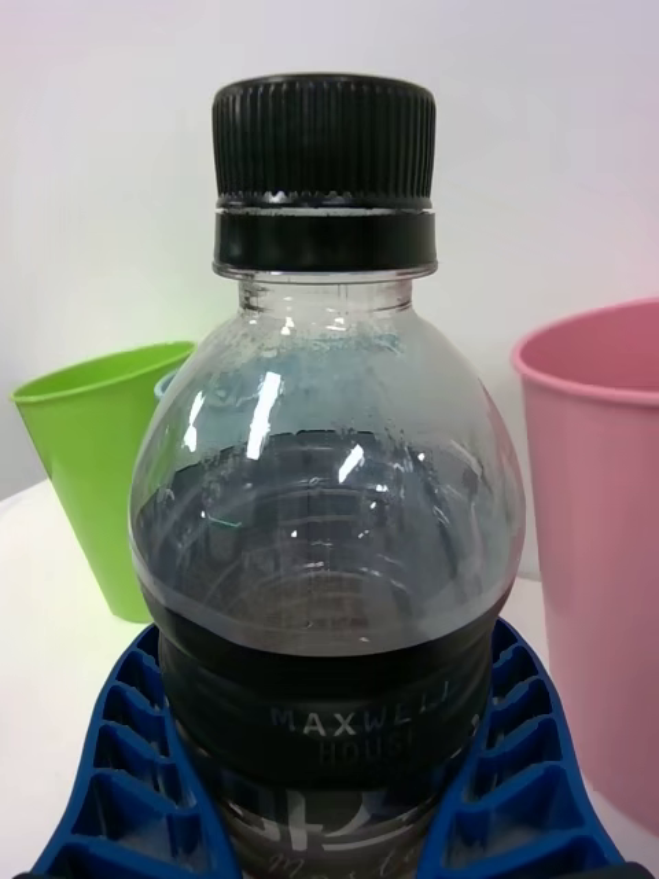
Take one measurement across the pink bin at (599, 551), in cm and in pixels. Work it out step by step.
Real span ≈ 24.3 cm
Edge pixels: (586, 313), (586, 776)
Apparent span = 776 − 313 = 463 px
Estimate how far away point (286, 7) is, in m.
0.366
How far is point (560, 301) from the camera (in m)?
0.340
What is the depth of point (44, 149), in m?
0.593
